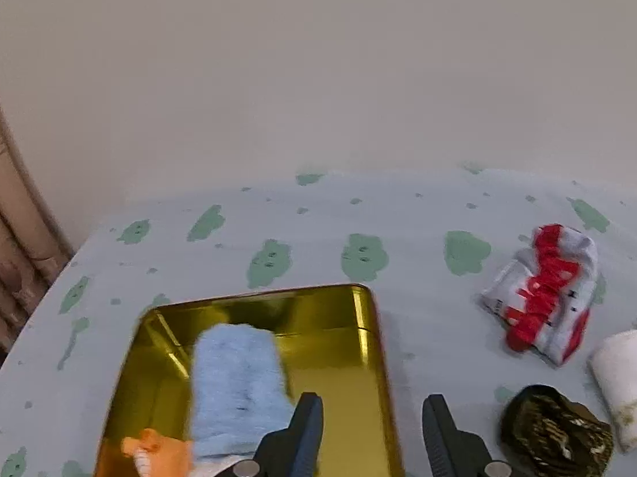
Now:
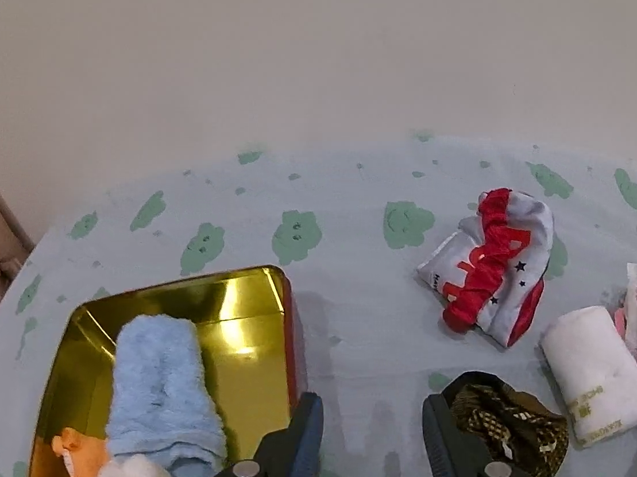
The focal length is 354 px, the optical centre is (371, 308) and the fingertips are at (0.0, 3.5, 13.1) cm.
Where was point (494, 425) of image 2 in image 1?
[555, 430]
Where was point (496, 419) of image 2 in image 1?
[557, 425]
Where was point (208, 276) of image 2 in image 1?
[288, 291]
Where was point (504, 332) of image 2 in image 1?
[558, 351]
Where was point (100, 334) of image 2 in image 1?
[167, 339]
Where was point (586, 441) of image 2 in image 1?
[629, 445]
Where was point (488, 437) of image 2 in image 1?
[549, 439]
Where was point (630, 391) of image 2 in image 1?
out of view
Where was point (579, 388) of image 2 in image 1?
[622, 400]
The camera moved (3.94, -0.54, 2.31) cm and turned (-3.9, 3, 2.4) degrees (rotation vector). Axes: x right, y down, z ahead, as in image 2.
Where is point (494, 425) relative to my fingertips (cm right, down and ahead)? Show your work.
In image 1: (555, 430)
Lens distortion: too large to triangulate
Depth: about 16.9 cm
Right of the camera: about 6.4 cm
Down from the camera: about 6.1 cm
From the fingertips = (right, down, depth) - fingertips = (6.4, 6.1, 16.9) - (0.0, 3.5, 13.1) = (6.4, 2.6, 3.8) cm
Between the fingers? no
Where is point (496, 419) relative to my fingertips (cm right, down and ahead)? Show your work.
In image 1: (557, 425)
Lens distortion: too large to triangulate
Depth: about 17.2 cm
Right of the camera: about 6.6 cm
Down from the camera: about 5.9 cm
From the fingertips = (right, down, depth) - fingertips = (6.6, 5.9, 17.2) - (0.0, 3.5, 13.1) = (6.6, 2.4, 4.1) cm
Between the fingers? no
